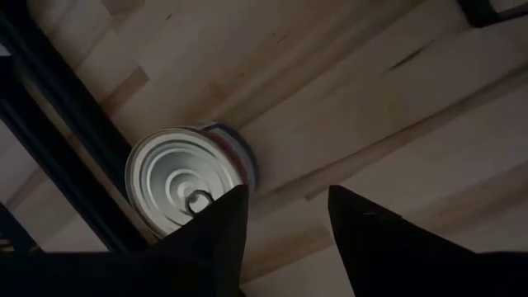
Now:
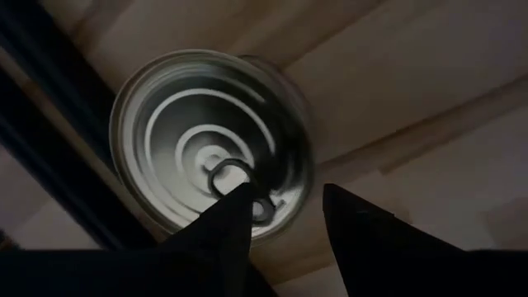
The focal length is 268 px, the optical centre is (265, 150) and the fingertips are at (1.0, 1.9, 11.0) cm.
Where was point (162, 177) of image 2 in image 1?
[156, 200]
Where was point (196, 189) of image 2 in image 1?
[178, 209]
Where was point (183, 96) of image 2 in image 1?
[170, 152]
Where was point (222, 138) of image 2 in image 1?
[194, 177]
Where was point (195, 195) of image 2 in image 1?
[177, 213]
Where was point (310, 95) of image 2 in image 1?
[259, 146]
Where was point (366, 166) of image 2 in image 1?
[295, 193]
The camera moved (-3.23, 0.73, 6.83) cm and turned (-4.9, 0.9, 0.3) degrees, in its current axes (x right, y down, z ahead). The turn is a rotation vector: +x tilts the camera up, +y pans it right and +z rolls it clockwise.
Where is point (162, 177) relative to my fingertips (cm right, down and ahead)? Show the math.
Match in image 1: (156, 200)
Lens distortion: small
Without the rotation = (156, 200) rotated by (4.9, -0.9, -0.3) degrees = (153, 177)
Parallax in x = 153 - 162 = -9 px, too small to triangulate
Depth by eye ~ 12.5 cm
Right of the camera = (x - centre x) * depth / focal length = (162 - 265) * 12.5 / 268 = -4.8 cm
Down from the camera = (y - centre y) * depth / focal length = (177 - 150) * 12.5 / 268 = 1.3 cm
From the fingertips = (right, down, depth) - fingertips = (-4.8, 1.3, 12.5) - (1.0, 1.9, 11.0) = (-5.8, -0.6, 1.5) cm
Between the fingers? no
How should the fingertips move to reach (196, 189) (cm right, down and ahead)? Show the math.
Match in image 1: (178, 209)
Lens distortion: small
Without the rotation = (178, 209) rotated by (4.9, -0.9, -0.3) degrees = (175, 186)
Parallax in x = 175 - 196 = -21 px
Pixels from centre = 175 - 265 = -90 px
Depth = (focal length * move right - pixels from centre * move ahead) / parallax = (268 * (-3.23) - (-90) * 6.83) / (-21) = (-865.64 - (-614.7)) / (-21) = -250.94 / (-21) = 11.9 cm
Right of the camera = (x - centre x) * depth / focal length = (196 - 265) * 11.9 / 268 = -3.1 cm
Down from the camera = (y - centre y) * depth / focal length = (189 - 150) * 11.9 / 268 = 1.7 cm
From the fingertips = (right, down, depth) - fingertips = (-3.1, 1.7, 11.9) - (1.0, 1.9, 11.0) = (-4.1, -0.2, 0.9) cm
Between the fingers? maybe
